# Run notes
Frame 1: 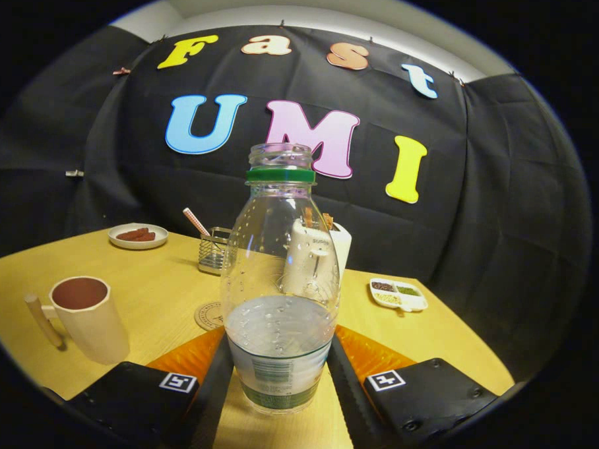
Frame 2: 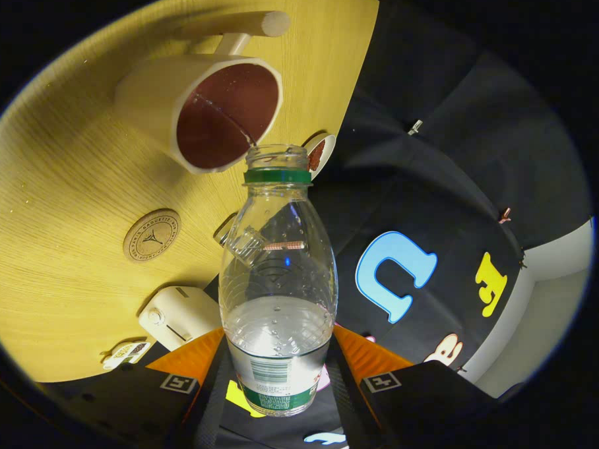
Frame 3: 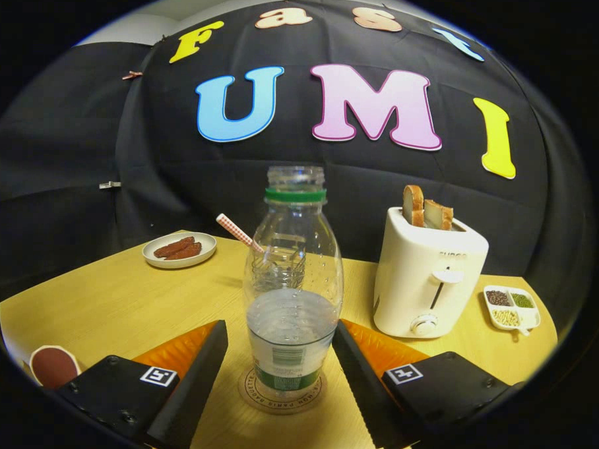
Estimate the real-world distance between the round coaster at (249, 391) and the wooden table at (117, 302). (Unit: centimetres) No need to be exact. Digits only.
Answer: 30
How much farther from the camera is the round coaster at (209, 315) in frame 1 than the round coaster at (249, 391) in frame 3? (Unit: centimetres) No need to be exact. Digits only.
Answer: 14
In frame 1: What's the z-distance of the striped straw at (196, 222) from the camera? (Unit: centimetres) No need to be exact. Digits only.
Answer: 40
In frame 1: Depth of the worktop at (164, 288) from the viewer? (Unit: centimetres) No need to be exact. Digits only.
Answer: 33
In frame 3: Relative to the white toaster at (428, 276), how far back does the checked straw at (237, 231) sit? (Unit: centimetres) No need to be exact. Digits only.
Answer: 8
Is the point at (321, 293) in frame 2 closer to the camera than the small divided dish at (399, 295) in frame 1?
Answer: Yes.
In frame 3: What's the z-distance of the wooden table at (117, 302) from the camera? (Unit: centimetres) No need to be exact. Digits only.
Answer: 25
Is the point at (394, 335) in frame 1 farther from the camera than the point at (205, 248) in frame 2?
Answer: No.
